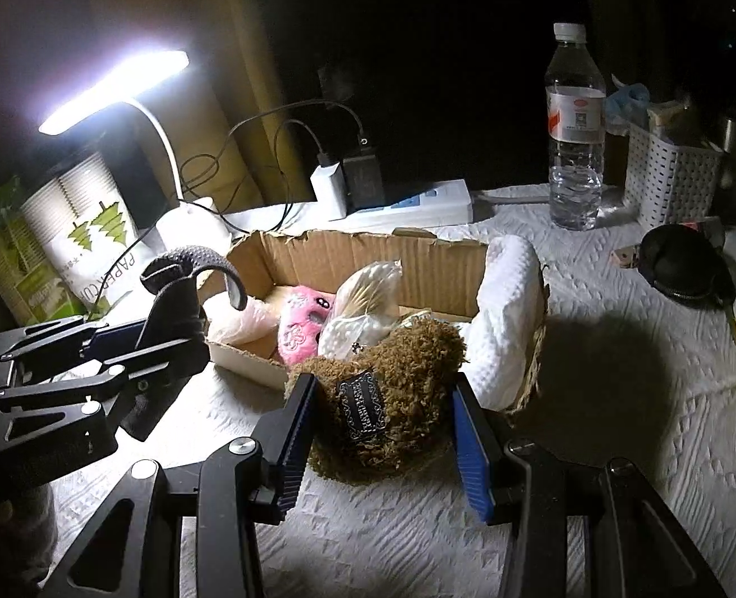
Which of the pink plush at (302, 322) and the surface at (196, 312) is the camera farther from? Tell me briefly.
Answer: The pink plush at (302, 322), by depth.
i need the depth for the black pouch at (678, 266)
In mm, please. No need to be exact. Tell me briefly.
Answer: Estimated at 204 mm.
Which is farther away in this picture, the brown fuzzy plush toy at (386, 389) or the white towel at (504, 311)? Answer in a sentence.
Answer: The white towel is further.
